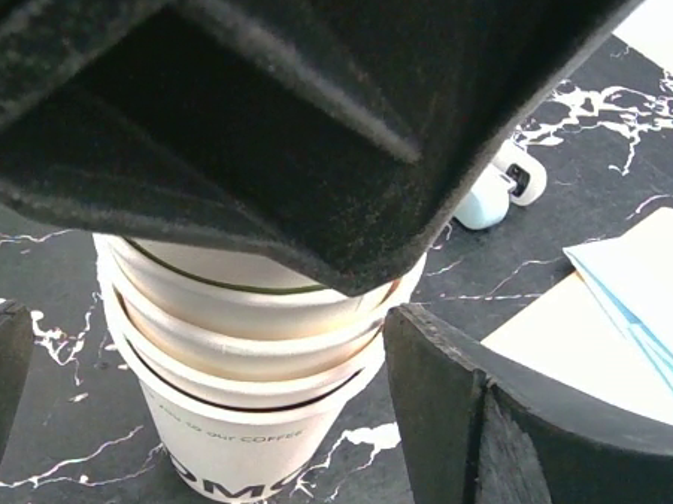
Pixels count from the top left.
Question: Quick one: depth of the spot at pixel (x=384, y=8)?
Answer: 6.1 centimetres from the camera.

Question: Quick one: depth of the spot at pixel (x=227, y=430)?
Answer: 17.1 centimetres from the camera.

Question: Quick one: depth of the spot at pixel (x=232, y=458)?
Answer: 19.6 centimetres from the camera.

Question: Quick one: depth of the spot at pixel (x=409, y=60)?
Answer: 6.8 centimetres from the camera.

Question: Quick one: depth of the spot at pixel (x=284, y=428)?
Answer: 17.3 centimetres from the camera.

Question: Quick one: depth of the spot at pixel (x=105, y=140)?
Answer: 6.0 centimetres from the camera.

